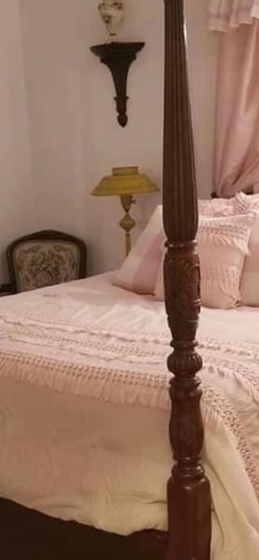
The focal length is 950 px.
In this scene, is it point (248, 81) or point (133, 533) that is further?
point (248, 81)

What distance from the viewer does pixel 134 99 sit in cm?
485

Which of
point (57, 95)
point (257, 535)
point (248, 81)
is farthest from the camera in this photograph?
point (57, 95)

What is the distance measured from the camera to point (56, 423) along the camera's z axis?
8.06 feet

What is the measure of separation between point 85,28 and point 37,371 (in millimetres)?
2843

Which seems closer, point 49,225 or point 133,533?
point 133,533

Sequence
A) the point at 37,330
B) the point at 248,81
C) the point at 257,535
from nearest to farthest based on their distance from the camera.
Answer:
the point at 257,535, the point at 37,330, the point at 248,81

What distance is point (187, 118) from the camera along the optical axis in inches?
83.2

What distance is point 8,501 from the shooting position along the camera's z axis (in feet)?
8.42

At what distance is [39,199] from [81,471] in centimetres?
314

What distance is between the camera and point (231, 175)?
4336 mm

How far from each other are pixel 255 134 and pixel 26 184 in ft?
5.09

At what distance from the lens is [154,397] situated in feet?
7.55

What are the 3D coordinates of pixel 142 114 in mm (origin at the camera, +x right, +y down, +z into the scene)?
(64, -821, 4828)

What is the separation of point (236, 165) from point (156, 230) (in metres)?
0.65

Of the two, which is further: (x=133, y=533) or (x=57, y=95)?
(x=57, y=95)

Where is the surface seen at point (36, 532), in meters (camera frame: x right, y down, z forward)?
(-0.25, 0.68, 2.50)

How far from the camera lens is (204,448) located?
2202mm

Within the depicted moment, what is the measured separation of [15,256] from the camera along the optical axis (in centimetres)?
513

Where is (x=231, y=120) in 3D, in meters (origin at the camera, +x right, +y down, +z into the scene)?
(0.46, -0.71, 4.36)

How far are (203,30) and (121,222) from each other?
3.20 feet

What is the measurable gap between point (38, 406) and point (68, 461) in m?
0.19

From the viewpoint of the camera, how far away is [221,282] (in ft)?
10.9
